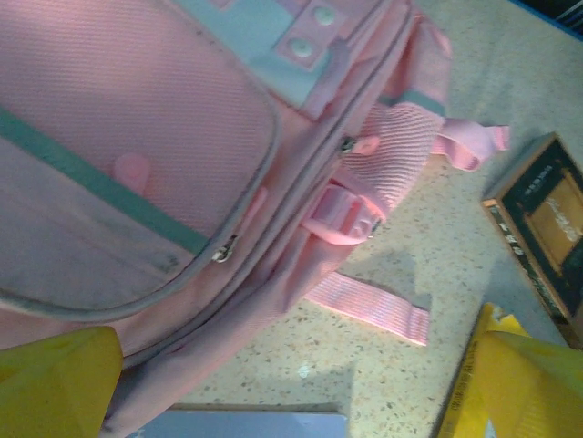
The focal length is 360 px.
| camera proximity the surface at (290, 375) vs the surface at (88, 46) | The surface at (88, 46) |
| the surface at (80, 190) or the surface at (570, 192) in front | The surface at (80, 190) |
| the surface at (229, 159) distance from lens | 6.7in |
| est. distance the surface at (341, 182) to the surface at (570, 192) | 12.3in |
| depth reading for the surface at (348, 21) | 9.0in |
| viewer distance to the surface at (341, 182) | 8.6in |
